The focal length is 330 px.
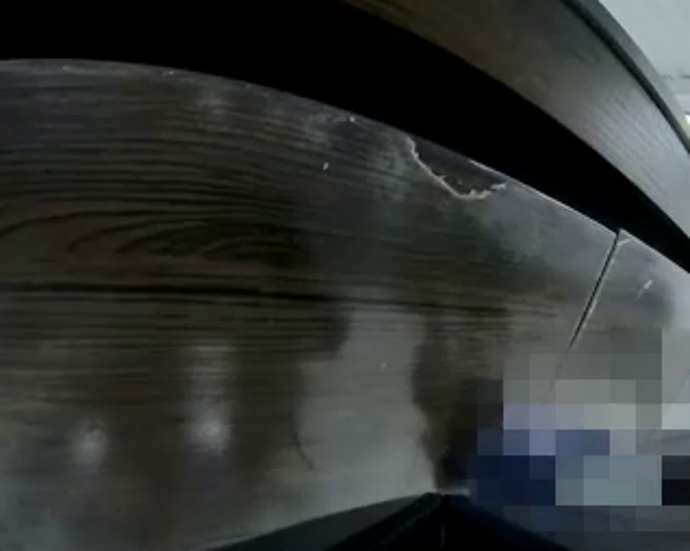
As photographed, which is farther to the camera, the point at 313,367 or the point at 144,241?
the point at 313,367

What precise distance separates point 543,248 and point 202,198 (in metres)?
0.140

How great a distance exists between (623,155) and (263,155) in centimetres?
16.9

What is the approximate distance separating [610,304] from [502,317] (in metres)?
0.105

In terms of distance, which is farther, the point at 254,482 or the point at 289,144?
the point at 254,482

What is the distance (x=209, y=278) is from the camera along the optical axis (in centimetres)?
10.3

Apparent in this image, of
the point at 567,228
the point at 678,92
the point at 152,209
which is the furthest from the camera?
the point at 678,92

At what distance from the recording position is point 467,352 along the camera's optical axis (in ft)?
0.472

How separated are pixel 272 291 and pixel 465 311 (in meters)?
0.081

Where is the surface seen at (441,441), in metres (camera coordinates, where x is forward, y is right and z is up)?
(0.159, 0.050, -0.091)

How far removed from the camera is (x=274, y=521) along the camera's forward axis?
0.141 meters

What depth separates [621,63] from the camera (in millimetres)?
113

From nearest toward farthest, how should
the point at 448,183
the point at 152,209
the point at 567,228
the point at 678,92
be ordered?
the point at 152,209, the point at 448,183, the point at 567,228, the point at 678,92

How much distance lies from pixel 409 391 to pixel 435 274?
5.6 cm

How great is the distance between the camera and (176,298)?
0.101 m

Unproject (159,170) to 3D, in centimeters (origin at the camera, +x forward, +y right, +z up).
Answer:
(9.0, -5.1, 3.0)

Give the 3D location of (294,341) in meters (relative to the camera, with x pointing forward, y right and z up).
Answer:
(0.117, -0.018, -0.023)

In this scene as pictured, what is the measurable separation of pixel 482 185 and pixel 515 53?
52 millimetres

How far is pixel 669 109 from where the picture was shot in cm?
12.9

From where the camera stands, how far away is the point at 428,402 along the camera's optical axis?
14.7 centimetres

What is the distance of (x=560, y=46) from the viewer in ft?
0.344

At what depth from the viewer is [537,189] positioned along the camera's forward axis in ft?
0.428

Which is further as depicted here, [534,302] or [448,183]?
[534,302]
